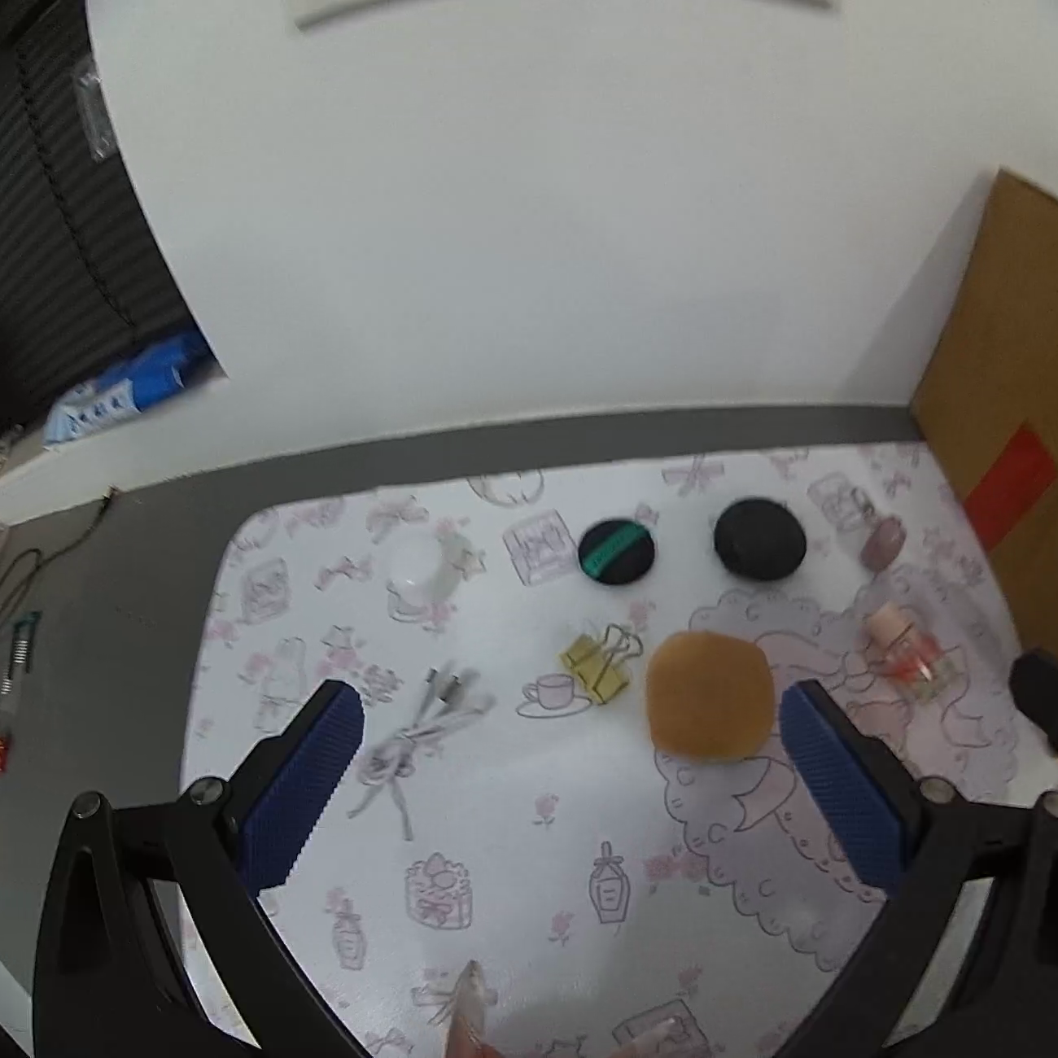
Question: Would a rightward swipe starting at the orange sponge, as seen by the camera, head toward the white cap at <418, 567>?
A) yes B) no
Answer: B) no

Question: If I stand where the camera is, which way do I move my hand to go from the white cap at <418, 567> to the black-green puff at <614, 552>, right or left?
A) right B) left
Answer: A) right

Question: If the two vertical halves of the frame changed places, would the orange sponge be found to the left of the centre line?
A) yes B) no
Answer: A) yes

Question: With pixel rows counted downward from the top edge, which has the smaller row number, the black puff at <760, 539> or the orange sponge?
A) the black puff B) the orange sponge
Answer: A) the black puff

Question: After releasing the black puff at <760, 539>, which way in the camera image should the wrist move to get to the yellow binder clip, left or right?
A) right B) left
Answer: B) left

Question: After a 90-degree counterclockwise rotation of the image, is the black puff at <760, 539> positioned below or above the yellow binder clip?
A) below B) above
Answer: B) above

